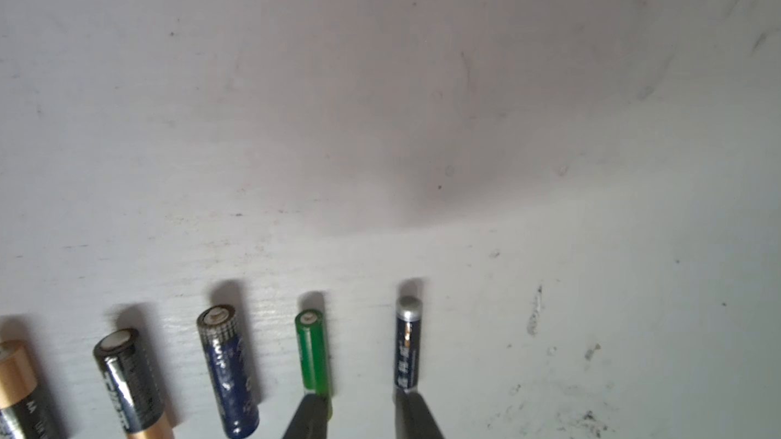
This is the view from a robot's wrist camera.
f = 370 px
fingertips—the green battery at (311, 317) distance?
The fingertips are 1.6 inches from the green battery at (311, 317).

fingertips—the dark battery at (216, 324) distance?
The fingertips are 2.2 inches from the dark battery at (216, 324).

